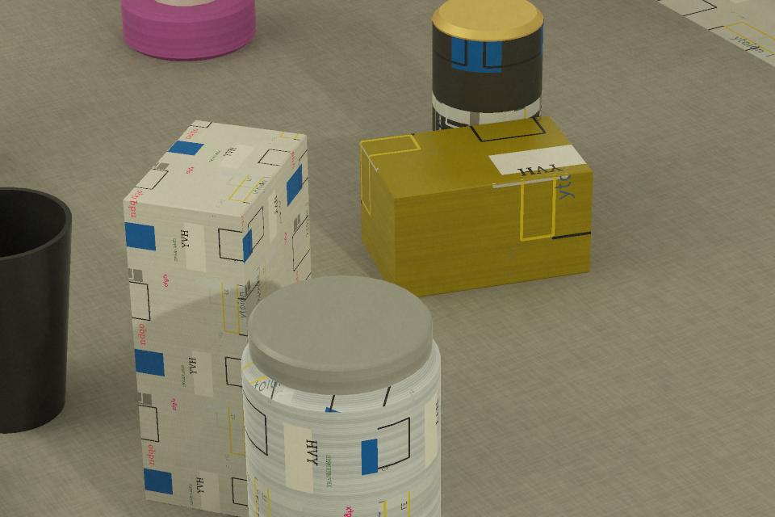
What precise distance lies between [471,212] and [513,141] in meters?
0.064

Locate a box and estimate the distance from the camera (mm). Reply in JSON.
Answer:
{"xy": [203, 296], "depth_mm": 1058}

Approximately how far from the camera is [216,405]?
1.086 metres

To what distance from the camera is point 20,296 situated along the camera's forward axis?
1.137 meters

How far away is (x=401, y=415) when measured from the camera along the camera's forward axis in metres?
0.964

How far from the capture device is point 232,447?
43.11 inches

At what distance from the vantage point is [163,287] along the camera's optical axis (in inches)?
41.85

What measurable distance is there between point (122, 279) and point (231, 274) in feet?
0.943

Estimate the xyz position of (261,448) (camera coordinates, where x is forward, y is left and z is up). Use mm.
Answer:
(982, 54, -82)

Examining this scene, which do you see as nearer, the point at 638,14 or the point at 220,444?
the point at 220,444

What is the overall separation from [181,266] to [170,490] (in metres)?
0.129

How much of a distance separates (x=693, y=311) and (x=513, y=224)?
0.113 meters

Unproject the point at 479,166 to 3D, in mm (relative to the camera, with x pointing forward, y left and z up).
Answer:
(1297, -52, 52)

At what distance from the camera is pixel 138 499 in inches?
44.45

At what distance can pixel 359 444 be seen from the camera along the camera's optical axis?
37.86 inches

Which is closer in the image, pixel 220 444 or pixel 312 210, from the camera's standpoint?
pixel 220 444

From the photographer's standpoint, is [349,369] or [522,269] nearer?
[349,369]

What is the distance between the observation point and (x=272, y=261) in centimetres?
108.1
